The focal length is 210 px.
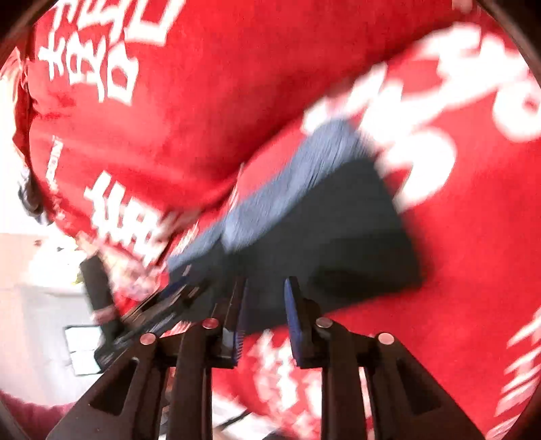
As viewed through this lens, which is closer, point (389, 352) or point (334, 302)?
point (389, 352)

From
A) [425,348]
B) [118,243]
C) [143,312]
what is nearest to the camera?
[425,348]

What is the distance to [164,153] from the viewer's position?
1.026 ft

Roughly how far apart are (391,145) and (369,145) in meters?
0.02

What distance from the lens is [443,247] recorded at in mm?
120

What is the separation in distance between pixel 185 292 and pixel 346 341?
0.17 metres

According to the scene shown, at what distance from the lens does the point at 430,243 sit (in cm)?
13.0

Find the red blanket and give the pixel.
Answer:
(456,271)

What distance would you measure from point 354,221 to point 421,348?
13.3cm

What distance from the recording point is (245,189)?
350 millimetres

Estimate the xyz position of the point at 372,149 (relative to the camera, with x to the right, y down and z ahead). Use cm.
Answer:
(10.8, -8.2, 17.8)

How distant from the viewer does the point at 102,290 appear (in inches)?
5.80

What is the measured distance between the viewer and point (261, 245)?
0.27 m

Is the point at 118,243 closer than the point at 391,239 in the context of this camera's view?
No

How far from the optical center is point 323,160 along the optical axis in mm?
200

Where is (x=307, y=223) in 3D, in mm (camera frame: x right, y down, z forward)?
(44, -7, 215)

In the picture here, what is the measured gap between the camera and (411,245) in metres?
0.14

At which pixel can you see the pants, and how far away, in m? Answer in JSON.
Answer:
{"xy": [304, 217], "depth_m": 0.218}

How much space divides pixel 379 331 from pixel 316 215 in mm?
130
